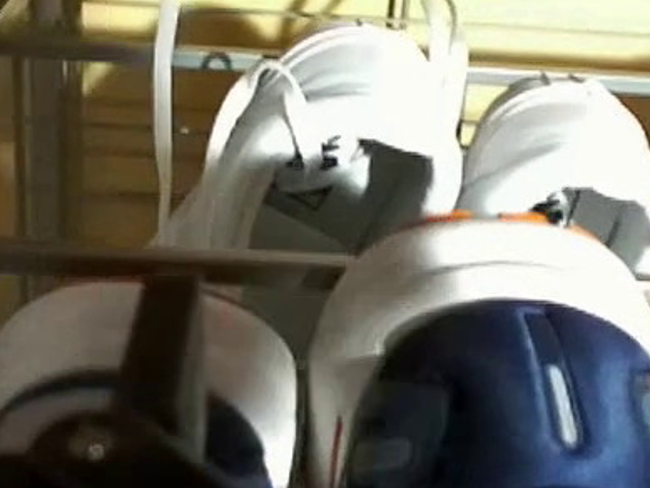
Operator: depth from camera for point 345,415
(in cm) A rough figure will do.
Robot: ~32 cm
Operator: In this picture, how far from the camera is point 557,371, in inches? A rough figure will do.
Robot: ~11 in
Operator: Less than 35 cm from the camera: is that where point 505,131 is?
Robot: no
